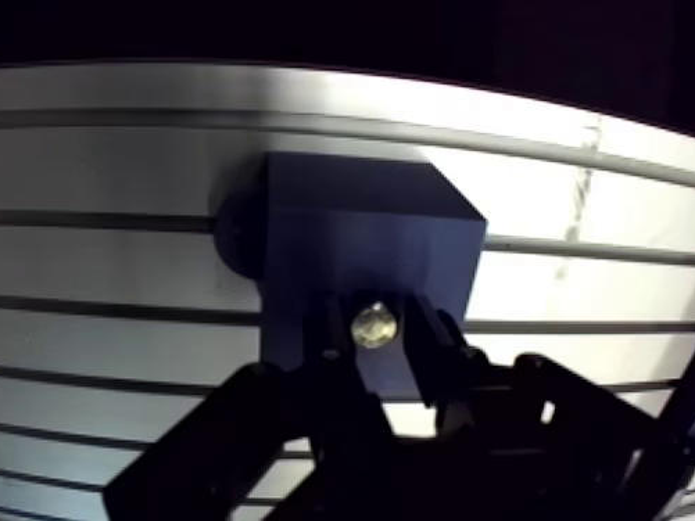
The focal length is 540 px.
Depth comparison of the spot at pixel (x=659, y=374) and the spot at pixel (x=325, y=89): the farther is the spot at pixel (x=659, y=374).
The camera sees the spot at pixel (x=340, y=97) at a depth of 22.1 centimeters.
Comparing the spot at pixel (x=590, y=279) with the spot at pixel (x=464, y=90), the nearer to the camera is the spot at pixel (x=464, y=90).
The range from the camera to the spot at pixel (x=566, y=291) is 28.3 centimeters.
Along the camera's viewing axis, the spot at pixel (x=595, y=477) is 10.2 centimeters out.
